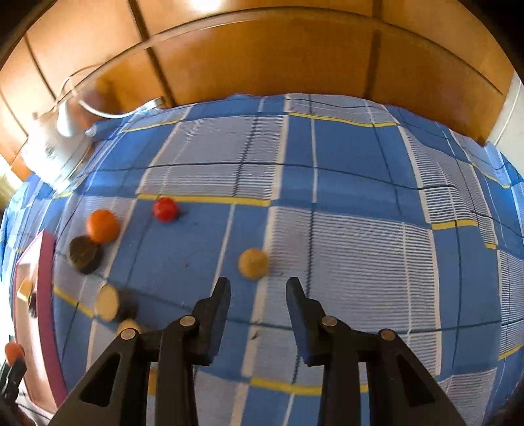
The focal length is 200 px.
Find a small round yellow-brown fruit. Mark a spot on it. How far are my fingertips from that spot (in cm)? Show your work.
Where the fingertips would meet: at (259, 284), depth ≈ 12.9 cm
Small round yellow-brown fruit: at (253, 262), depth ≈ 15.0 cm
Ahead = object depth − fingertip depth = 15.0 − 12.9 = 2.1 cm
Right of the fingertips ≈ -0.4 cm
Down from the fingertips ≈ -1.1 cm
Distance = √(ahead² + right² + down²) = √(2.1² + (-0.4)² + (-1.1)²) = 2.4 cm
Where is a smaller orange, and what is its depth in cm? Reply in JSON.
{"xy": [102, 226], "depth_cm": 17.2}
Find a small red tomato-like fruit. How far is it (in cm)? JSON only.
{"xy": [166, 210], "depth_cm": 18.5}
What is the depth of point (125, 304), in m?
0.141
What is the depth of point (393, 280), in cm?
14.2
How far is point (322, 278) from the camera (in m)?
0.153
